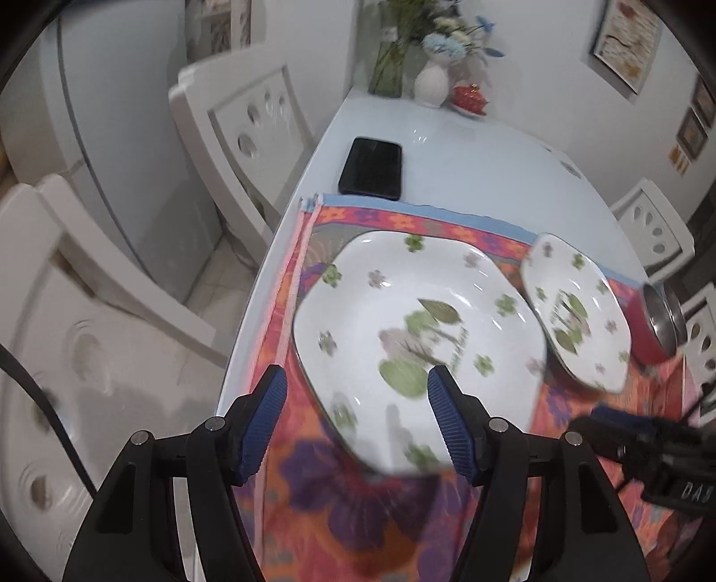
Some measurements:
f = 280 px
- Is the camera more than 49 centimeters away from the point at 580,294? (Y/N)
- N
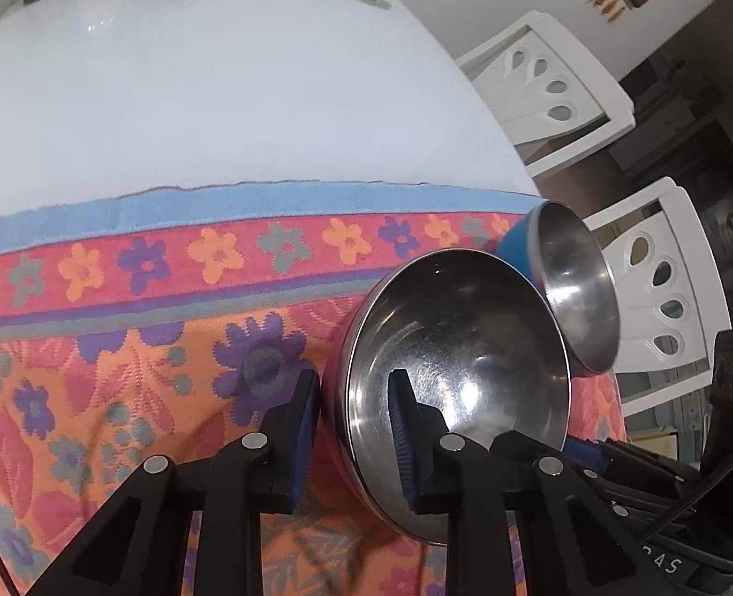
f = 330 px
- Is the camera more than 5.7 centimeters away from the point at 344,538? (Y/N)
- Y
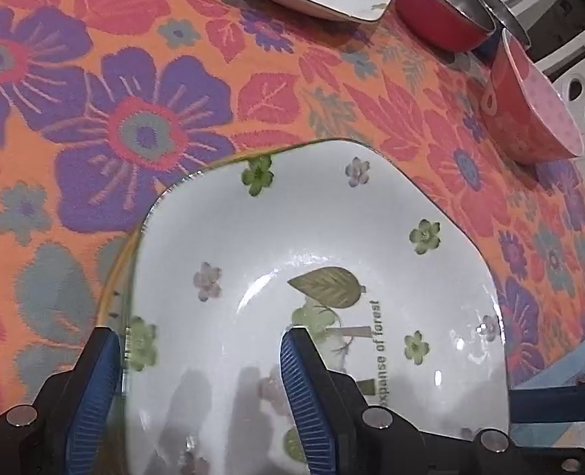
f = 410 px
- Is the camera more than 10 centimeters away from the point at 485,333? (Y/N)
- Y
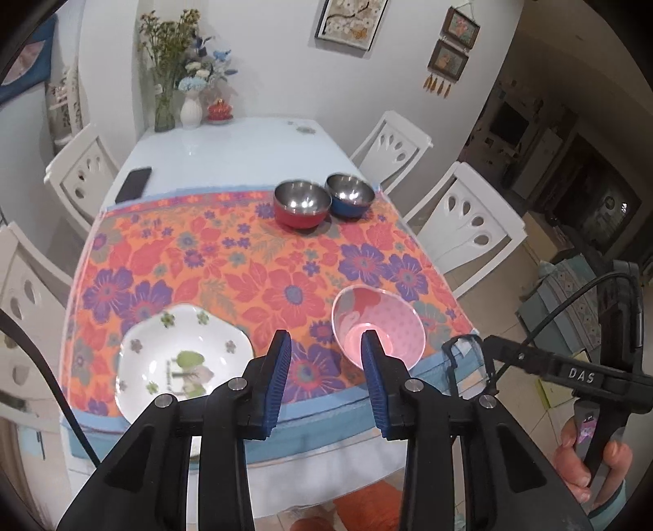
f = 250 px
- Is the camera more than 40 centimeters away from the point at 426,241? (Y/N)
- Y
